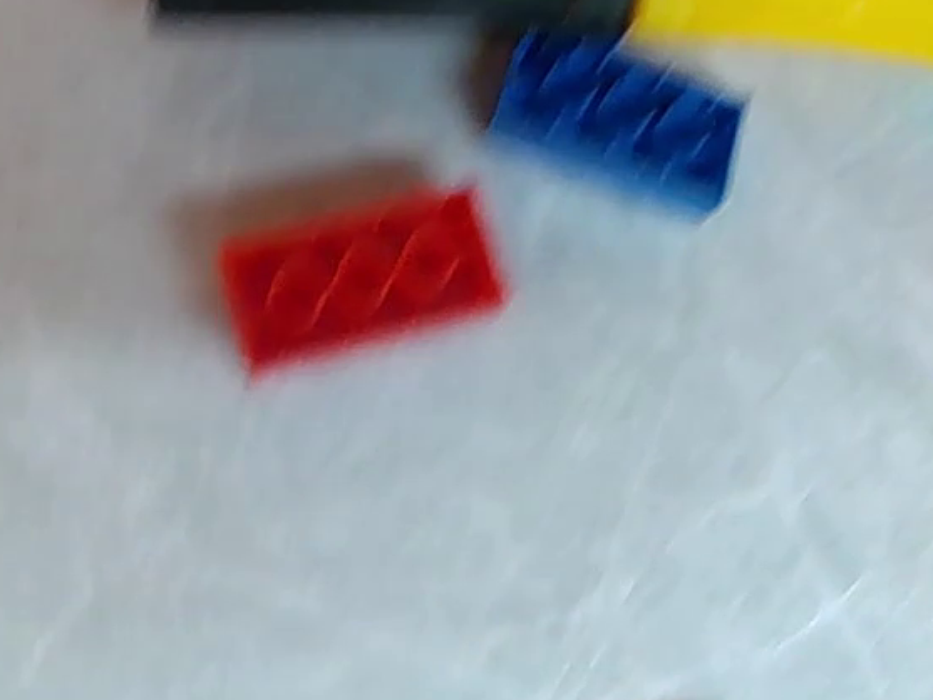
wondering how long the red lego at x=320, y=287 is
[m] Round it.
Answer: 0.06
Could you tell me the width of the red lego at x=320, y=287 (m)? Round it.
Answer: 0.03
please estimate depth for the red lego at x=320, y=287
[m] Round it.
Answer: 0.26
